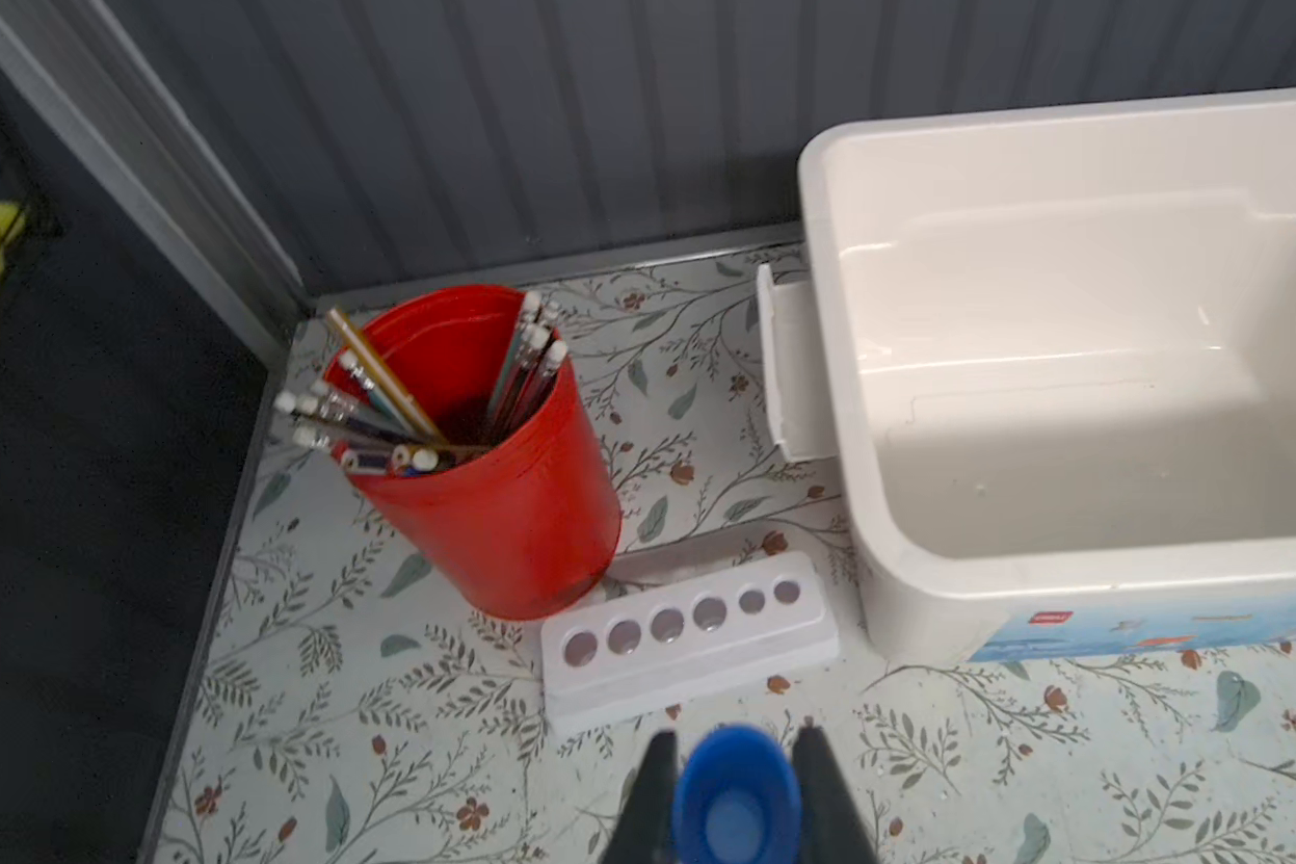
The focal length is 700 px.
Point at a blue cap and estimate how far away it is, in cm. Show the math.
Position in the image: (736, 806)
Edges: (671, 817), (799, 817)
Apparent size = 799 − 671 = 128 px
Real size ≈ 1.4 cm
Depth = focal length × real size ÷ apparent size = 700 × 1.4 ÷ 128 = 7.7 cm
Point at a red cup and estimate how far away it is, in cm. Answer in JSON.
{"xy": [514, 520], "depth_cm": 32.2}
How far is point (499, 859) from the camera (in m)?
0.338
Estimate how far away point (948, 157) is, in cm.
36.9
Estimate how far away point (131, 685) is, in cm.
39.6
